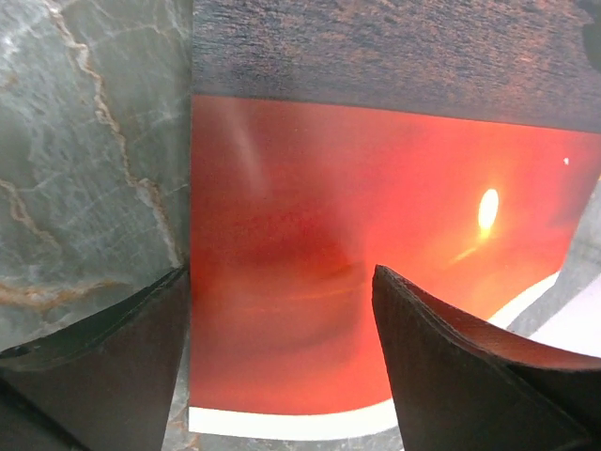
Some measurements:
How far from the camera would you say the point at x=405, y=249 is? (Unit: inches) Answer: The depth is 8.7 inches.
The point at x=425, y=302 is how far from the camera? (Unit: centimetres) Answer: Somewhere near 10.5 centimetres.
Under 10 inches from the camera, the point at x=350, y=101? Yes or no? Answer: yes
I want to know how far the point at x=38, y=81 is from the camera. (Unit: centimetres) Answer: Somewhere near 10.2 centimetres.
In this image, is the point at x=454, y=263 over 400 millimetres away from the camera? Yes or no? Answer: no
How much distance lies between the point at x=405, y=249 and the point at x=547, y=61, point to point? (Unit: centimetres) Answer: Straight line: 14.4 centimetres.
